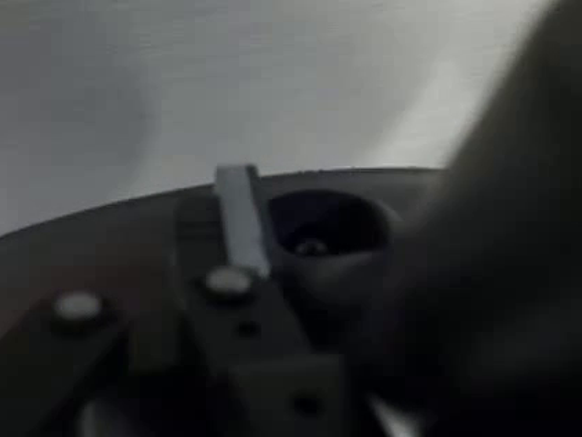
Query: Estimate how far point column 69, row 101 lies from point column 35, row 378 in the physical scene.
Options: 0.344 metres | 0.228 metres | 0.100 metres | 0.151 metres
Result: 0.344 metres
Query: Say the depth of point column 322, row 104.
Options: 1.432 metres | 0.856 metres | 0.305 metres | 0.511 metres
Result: 0.511 metres
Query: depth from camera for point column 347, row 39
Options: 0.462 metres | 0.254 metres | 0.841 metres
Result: 0.462 metres
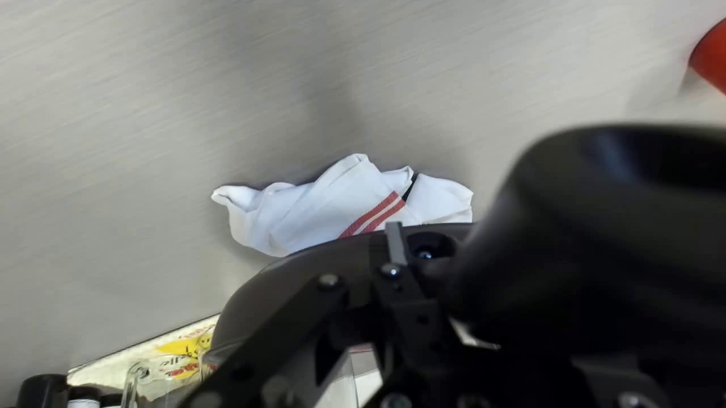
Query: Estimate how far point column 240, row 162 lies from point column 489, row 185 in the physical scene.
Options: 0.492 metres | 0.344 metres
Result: 0.344 metres
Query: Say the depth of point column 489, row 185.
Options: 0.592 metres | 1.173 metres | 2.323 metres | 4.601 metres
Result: 0.592 metres
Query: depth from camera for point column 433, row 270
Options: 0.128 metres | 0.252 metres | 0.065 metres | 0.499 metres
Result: 0.128 metres
